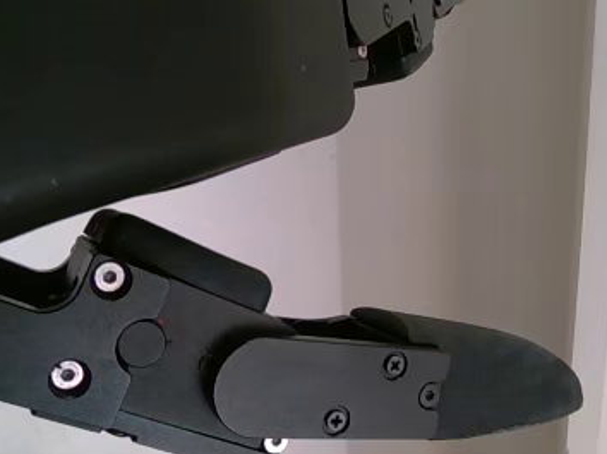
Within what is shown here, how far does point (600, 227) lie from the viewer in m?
0.430

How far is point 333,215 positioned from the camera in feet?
1.669

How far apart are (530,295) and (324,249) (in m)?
0.149

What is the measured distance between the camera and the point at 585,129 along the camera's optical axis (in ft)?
1.401

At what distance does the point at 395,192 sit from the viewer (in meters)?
0.494

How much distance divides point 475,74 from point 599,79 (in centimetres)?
7.9

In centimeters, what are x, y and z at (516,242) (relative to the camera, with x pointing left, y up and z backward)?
(-14.8, -1.1, -46.9)

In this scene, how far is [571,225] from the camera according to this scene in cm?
45.3

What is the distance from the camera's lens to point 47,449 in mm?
238

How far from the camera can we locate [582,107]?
436 mm

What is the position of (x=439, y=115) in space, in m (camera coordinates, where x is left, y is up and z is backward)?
(-0.094, 0.077, -0.472)

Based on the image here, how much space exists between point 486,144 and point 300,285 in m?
0.159

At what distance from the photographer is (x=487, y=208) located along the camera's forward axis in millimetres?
472

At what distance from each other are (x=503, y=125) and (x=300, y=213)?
5.85 inches

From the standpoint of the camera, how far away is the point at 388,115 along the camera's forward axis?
0.485 m

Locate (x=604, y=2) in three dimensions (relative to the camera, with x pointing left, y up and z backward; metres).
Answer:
(-0.178, 0.132, -0.405)
